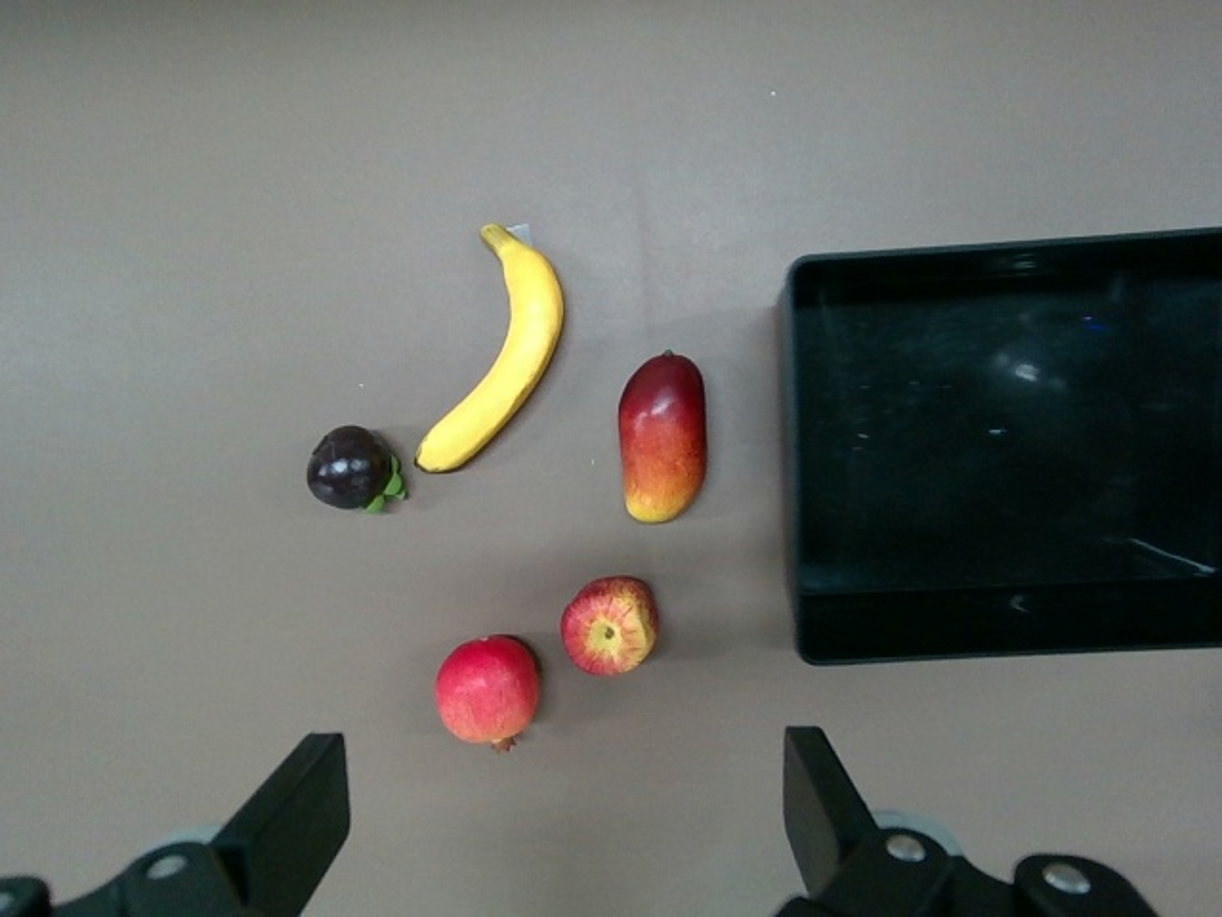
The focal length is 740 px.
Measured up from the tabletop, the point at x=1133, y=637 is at 4.0 inches.
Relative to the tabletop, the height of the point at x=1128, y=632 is 3.7 inches.
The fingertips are 16.2 inches off the tabletop.
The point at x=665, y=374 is 1.8 inches above the tabletop.
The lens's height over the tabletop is 22.3 inches.
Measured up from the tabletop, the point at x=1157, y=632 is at 3.8 inches.
